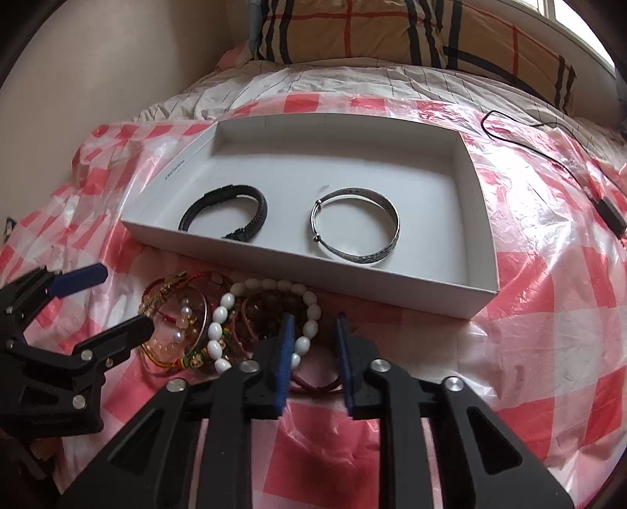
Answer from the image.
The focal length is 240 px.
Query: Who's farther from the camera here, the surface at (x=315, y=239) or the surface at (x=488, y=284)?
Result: surface at (x=315, y=239)
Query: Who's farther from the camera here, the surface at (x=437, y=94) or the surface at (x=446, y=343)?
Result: surface at (x=437, y=94)
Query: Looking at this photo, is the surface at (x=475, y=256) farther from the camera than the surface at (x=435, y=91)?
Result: No.
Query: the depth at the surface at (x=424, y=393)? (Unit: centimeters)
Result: 6.7
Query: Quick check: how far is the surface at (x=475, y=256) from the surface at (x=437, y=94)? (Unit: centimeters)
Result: 45.5
